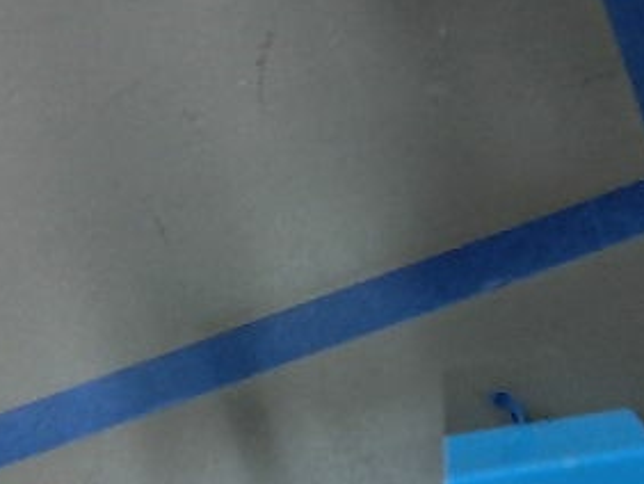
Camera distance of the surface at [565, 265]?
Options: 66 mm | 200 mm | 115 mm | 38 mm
200 mm
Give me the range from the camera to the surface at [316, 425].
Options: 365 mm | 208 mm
208 mm
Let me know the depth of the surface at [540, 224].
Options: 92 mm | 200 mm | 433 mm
200 mm
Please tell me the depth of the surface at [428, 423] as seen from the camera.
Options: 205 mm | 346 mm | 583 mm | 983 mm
205 mm
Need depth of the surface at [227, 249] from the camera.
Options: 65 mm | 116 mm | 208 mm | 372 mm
208 mm
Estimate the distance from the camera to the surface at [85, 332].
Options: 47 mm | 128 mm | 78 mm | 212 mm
212 mm
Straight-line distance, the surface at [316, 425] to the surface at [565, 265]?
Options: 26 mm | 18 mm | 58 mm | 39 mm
58 mm
